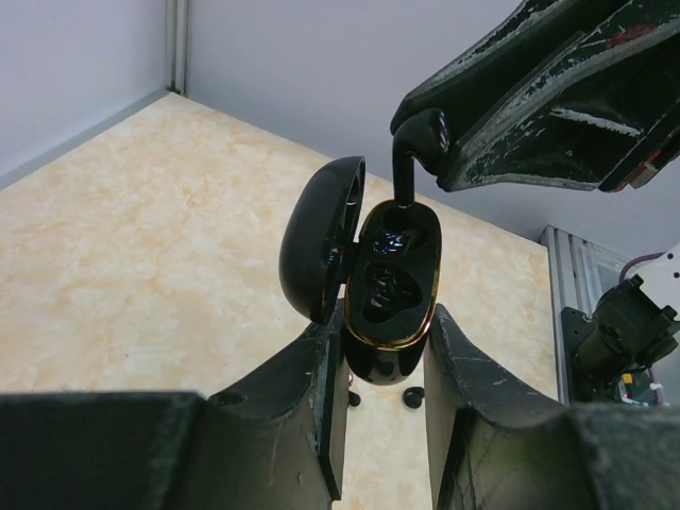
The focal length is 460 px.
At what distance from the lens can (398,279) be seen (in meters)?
0.118

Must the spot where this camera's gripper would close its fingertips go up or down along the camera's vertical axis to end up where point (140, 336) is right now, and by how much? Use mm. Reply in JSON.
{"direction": "down", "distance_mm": 61}

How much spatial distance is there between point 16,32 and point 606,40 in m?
0.639

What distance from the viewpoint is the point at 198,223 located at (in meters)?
0.606

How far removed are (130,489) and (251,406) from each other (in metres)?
0.039

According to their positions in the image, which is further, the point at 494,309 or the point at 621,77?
the point at 494,309

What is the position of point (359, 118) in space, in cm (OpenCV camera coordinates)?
(3.6, -24.1, 81.0)

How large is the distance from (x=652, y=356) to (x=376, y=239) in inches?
20.61

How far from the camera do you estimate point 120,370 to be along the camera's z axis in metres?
0.443

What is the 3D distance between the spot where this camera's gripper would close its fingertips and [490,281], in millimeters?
562

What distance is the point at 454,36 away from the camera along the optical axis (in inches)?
26.81

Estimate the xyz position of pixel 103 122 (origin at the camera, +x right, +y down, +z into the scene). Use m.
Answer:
(-0.349, -0.197, 0.715)

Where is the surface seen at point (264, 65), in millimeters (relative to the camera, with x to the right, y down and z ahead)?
(-129, -327, 805)

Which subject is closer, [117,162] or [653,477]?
[653,477]

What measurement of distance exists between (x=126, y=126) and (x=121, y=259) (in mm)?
278

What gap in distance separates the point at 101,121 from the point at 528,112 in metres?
0.741

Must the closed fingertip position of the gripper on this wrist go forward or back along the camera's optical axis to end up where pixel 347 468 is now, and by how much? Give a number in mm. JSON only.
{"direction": "forward", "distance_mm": 276}

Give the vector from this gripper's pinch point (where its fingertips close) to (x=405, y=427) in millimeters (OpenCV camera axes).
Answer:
(53, 158, 318)

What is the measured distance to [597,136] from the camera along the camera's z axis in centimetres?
14.4

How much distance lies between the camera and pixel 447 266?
67.0cm

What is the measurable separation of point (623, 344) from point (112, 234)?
606 mm

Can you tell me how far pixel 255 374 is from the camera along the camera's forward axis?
3.56 inches

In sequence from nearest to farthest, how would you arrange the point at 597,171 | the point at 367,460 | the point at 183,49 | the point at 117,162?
the point at 597,171 < the point at 367,460 < the point at 117,162 < the point at 183,49

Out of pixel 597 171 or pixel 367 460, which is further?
pixel 367 460

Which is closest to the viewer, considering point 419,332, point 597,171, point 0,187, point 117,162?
point 419,332

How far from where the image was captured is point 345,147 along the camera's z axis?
2.793 ft

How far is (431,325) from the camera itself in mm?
117
